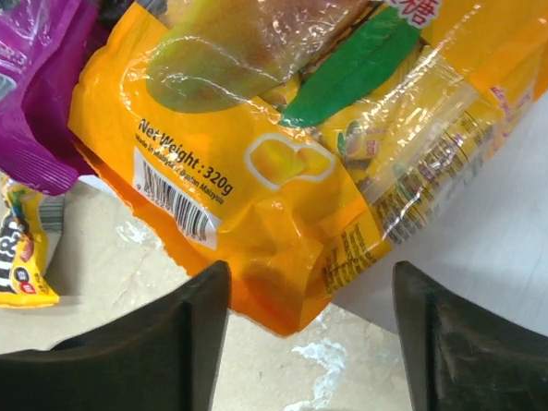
1. Turning the camera which way, right or left, would fail to move the glossy purple grape-candy pouch at pixel (2, 57) toward the centre of the frame?
a: left
b: right
b: right
2. Does the right half of the photo contain less or more of the glossy purple grape-candy pouch at pixel (2, 57) than the left half?
a: more
b: less
b: less
3. If a vertical line through the gripper splits the frame and I delete the piece holding the yellow packet at pixel (16, 288), is it the left or right piece that gets deleted?
a: right
b: left
b: left
4. Nudging the yellow packet at pixel (16, 288) so it sits nearer the image's vertical centre line means moving it which way, right or left?
a: right
b: left
a: right
